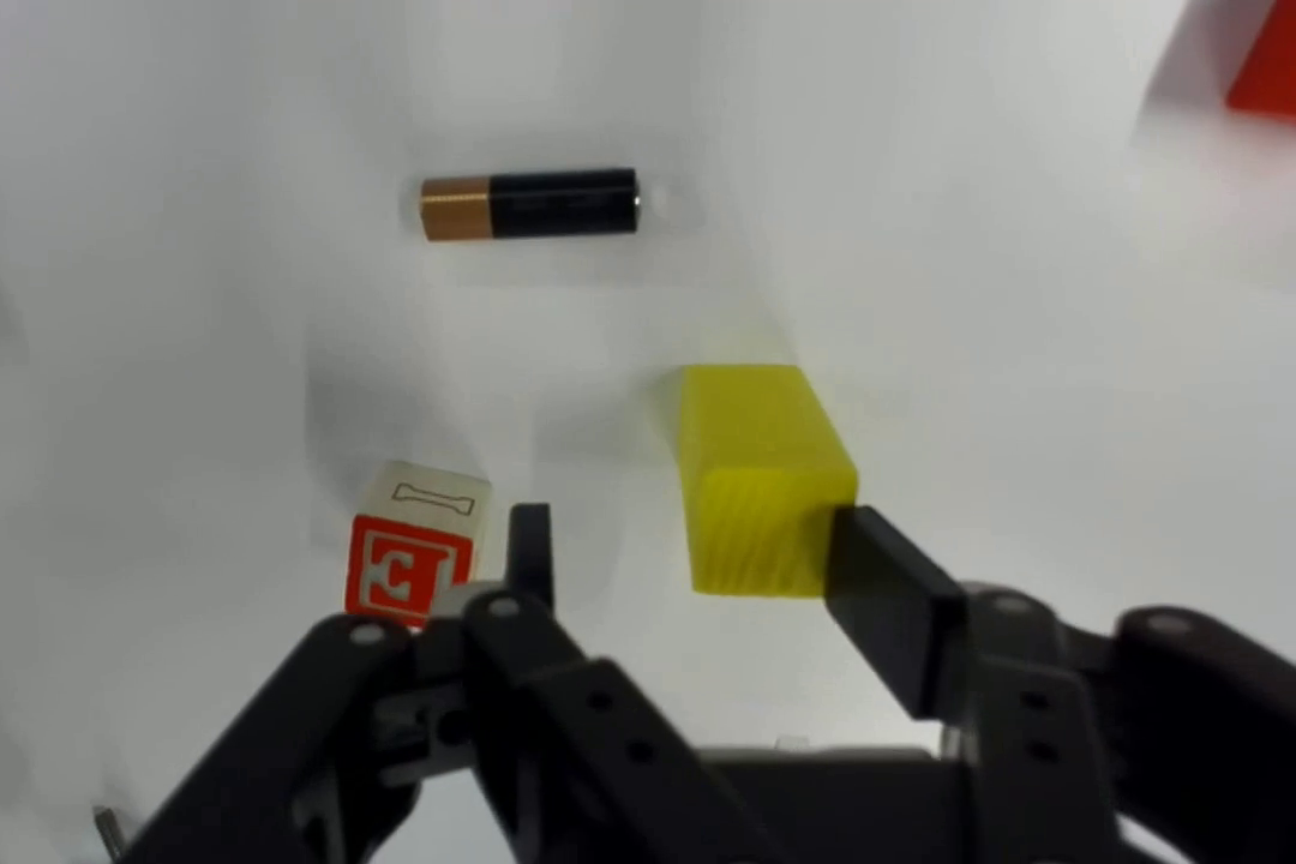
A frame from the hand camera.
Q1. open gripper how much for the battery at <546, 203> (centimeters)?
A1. about 1.3 centimeters

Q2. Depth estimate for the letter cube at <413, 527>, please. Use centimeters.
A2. about 20.2 centimeters

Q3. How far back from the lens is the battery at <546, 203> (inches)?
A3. about 7.3 inches

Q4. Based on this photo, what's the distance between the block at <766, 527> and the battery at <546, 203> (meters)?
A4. about 0.080 meters

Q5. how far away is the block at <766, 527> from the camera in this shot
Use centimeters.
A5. about 16.3 centimeters

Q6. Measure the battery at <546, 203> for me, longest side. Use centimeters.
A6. about 4.7 centimeters

